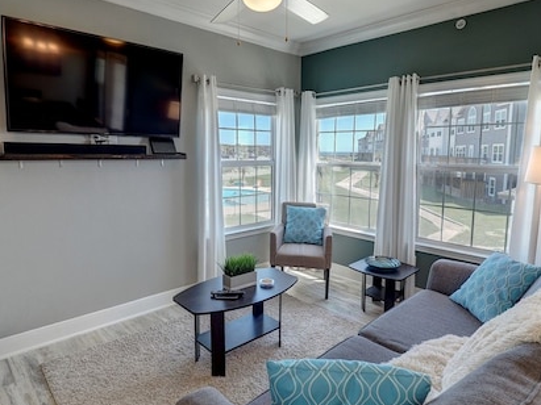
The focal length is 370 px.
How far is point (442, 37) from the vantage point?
3.27m

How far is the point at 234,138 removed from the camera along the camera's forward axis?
397cm

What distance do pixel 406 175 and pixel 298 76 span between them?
1.90m

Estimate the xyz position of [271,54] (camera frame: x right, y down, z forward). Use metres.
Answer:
(0.02, -1.69, 4.14)

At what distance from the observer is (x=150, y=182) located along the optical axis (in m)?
3.26

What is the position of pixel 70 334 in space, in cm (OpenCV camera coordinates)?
(-157, 103, 292)

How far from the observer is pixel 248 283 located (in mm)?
2652

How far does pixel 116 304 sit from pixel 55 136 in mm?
1466

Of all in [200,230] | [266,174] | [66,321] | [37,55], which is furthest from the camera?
[266,174]

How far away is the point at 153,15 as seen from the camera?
311 centimetres

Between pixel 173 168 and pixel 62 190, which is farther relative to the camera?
pixel 173 168

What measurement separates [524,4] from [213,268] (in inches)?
136

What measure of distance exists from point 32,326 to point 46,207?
0.89 meters

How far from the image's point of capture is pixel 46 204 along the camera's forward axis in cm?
273

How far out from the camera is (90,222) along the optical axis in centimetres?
296

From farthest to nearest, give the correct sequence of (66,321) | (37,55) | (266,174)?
(266,174), (66,321), (37,55)

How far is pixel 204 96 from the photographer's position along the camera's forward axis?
11.3ft

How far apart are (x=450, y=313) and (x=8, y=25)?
3.32 metres

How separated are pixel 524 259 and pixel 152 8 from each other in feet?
12.0

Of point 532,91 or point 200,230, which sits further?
point 200,230

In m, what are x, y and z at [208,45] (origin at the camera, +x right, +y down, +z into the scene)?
(-0.60, -1.53, 3.54)

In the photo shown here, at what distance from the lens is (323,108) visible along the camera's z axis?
14.4 ft

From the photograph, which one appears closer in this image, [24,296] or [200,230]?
[24,296]
